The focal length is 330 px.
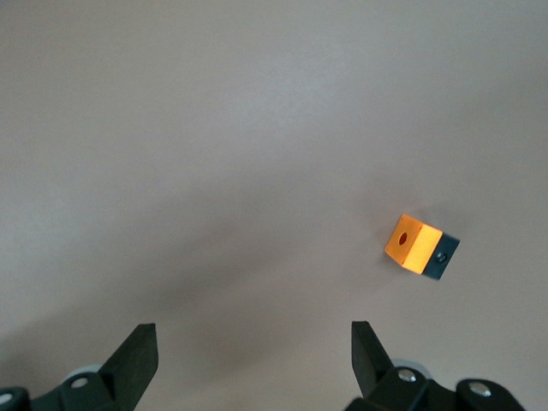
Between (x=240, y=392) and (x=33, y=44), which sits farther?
(x=240, y=392)

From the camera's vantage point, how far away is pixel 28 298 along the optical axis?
545 millimetres

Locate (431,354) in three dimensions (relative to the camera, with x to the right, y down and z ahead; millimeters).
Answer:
(288, 272, 607)

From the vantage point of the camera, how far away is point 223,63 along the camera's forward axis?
0.486 metres

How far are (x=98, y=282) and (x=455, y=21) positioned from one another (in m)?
0.694

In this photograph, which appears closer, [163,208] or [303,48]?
[303,48]

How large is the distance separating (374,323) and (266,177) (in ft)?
1.059

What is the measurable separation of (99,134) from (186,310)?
314 millimetres

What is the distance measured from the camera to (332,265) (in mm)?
560

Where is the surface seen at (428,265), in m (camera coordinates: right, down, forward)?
(0.225, 0.086, 0.487)

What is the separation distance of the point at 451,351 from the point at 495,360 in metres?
0.090

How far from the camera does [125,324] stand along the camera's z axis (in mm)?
562

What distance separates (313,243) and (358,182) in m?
0.123

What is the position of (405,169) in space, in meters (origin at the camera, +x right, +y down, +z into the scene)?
(0.209, -0.061, 0.533)

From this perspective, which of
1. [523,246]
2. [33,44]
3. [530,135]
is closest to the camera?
[33,44]

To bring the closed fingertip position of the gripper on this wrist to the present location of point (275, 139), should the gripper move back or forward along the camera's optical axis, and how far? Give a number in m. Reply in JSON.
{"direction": "forward", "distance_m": 0.349}

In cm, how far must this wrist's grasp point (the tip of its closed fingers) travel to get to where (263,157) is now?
38.0

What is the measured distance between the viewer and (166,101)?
493 millimetres

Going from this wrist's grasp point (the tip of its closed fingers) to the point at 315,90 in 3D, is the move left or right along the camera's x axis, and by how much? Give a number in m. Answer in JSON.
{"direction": "right", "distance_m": 0.071}

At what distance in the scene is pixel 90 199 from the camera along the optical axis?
517 millimetres

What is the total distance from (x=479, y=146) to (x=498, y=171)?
2.21 inches

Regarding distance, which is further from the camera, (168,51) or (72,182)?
(72,182)

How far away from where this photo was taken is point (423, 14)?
48.7cm

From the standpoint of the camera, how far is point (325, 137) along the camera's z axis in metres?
0.517

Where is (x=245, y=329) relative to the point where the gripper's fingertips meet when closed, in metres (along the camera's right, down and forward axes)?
(-0.043, 0.154, 0.412)

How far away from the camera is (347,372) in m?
0.606

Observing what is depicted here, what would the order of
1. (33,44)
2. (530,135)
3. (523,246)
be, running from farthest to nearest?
(523,246)
(530,135)
(33,44)
